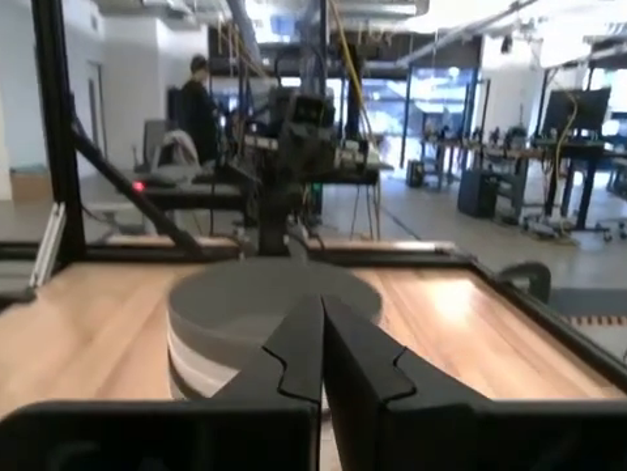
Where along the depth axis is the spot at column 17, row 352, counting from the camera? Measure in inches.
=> 17.2
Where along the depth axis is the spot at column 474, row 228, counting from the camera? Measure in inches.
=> 177.0
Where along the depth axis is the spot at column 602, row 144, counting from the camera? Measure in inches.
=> 159.3
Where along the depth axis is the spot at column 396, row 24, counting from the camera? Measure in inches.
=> 189.1
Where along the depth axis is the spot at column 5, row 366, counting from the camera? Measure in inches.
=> 16.1
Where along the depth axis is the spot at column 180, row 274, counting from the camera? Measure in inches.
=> 27.7
